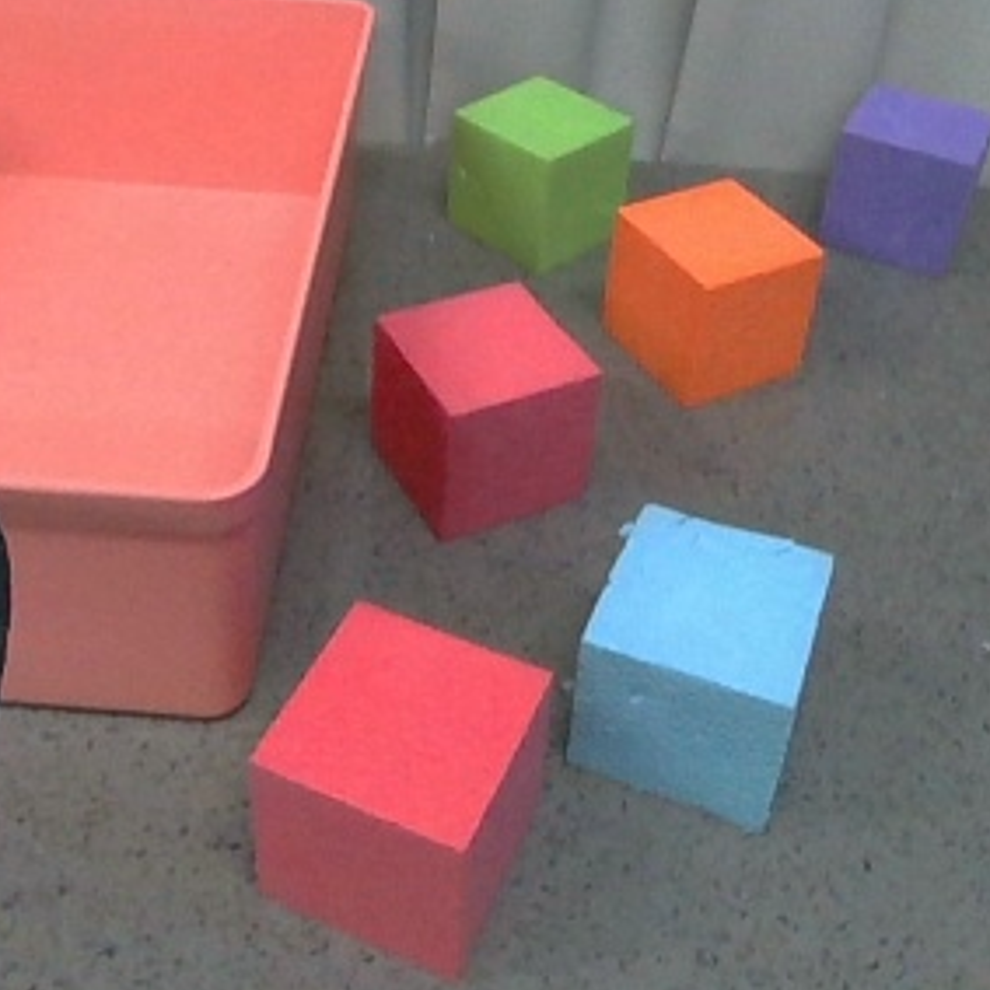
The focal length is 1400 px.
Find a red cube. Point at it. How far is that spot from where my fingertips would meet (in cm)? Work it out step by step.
Where the fingertips would meet: at (593, 551), depth ~ 10.2 cm
Red cube: at (481, 390), depth ~ 47.0 cm
Ahead = object depth - fingertip depth = 47.0 - 10.2 = 36.8 cm
Right of the fingertips ~ -0.1 cm
Down from the fingertips ~ 1.3 cm
Straight-line distance = sqrt(ahead**2 + right**2 + down**2) = sqrt(36.8**2 + (-0.1)**2 + 1.3**2) = 36.8 cm
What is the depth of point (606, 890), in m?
0.383
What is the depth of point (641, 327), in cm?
57.8
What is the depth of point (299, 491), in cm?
50.9
